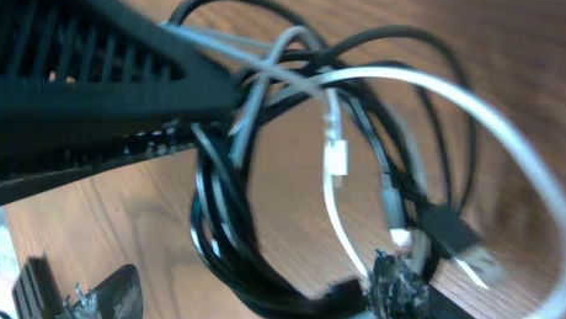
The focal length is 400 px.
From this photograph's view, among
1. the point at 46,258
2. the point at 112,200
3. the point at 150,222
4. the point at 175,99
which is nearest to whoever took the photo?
the point at 175,99

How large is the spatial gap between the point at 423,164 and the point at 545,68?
3.21 inches

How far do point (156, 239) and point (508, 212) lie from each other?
0.306 m

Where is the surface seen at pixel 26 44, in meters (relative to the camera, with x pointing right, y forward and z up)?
(-0.057, 0.083, 0.025)

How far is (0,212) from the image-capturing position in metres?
0.835

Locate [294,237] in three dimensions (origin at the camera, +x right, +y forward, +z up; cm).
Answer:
(0.8, 29.9, -5.7)

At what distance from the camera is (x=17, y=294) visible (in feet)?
1.686

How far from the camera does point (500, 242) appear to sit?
0.221 metres

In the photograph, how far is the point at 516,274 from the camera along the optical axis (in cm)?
21.4

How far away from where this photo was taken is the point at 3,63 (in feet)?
0.257

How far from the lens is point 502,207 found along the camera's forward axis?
0.739 ft

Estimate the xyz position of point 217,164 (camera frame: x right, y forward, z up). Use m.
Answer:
(-0.019, 0.110, -0.001)

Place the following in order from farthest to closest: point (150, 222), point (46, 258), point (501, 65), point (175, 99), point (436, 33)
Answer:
1. point (46, 258)
2. point (150, 222)
3. point (436, 33)
4. point (501, 65)
5. point (175, 99)

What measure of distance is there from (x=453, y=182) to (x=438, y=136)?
31 millimetres

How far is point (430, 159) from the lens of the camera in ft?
0.834

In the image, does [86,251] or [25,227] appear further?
[25,227]

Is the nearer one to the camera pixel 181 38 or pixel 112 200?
pixel 181 38

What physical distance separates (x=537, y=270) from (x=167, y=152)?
7.66 inches

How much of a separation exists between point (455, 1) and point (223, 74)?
0.732 ft

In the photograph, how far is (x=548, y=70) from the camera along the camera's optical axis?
23.0 centimetres

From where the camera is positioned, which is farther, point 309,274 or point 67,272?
point 67,272

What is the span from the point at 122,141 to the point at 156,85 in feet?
0.065

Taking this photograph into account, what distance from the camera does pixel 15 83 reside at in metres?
0.072
